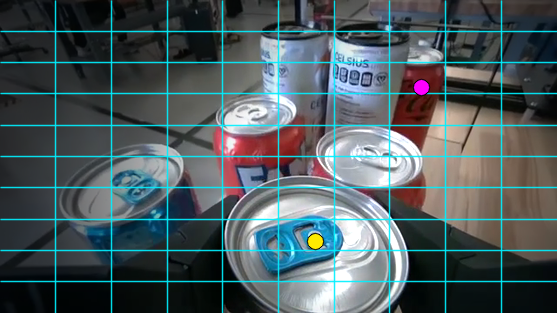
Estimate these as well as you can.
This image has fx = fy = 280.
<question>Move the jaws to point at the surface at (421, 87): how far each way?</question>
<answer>0.116 m right, 0.030 m up.</answer>
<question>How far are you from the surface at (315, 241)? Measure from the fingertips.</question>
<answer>0.025 m.</answer>
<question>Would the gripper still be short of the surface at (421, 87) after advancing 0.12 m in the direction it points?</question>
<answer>Yes.</answer>
